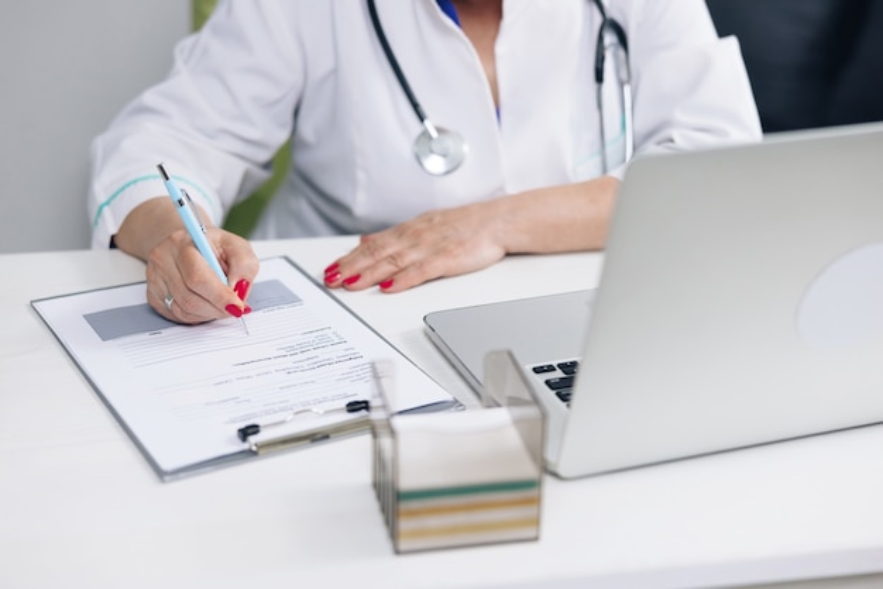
- Camera distance of the striped paper stack seen at x=459, y=478, in cm? A rough figure will do.
- roughly 95 cm
- Less than 90 cm between the lens and the clipboard metal clip seen at x=308, y=433?
- no
- Estimate the distance that separates the stethoscope chest piece seen at x=439, y=150 and the clipboard metal clip seen at x=308, y=433. [cm] A rough figure will do.
- roughly 58 cm
- Determine the additional camera distance of the stethoscope chest piece seen at x=439, y=150 over the blue and white pen seen at x=193, y=224. [cm] A rough figure will do.
- roughly 35 cm
- Answer this for the image: the spot at pixel x=815, y=244 closer to the camera than the clipboard seen at x=230, y=371?
- yes
- Measure how far the spot at pixel x=542, y=64 and the blue and white pen seen at x=193, y=224 are from each other. [cm] A rough figure will do.
- roughly 51 cm
- Distance, the clipboard seen at x=230, y=371 to the striped paper stack seen at x=459, y=478, in cm? A rough figure will do.
- roughly 27 cm
- what depth is the spot at pixel x=683, y=400 at
[cm] A rough figure will do.
- roughly 101 cm
